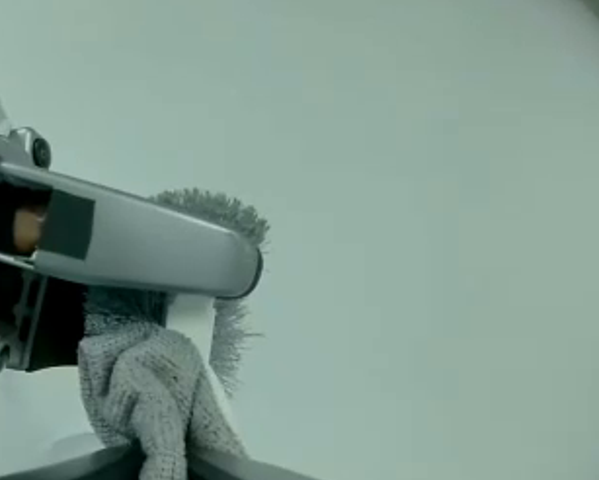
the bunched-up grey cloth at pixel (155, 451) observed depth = 7 cm.
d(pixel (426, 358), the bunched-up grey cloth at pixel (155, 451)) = 67 cm.
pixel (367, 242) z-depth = 60 cm.
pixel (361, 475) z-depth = 60 cm.
